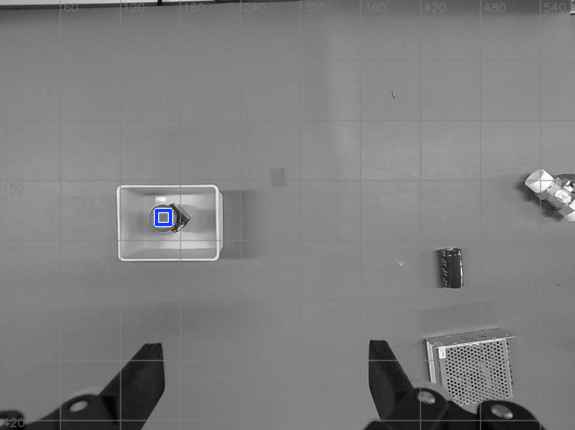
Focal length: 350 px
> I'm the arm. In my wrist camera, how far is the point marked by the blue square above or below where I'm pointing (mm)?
35 millimetres up
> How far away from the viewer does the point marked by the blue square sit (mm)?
Approx. 479 millimetres
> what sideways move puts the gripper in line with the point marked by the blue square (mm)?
164 millimetres left
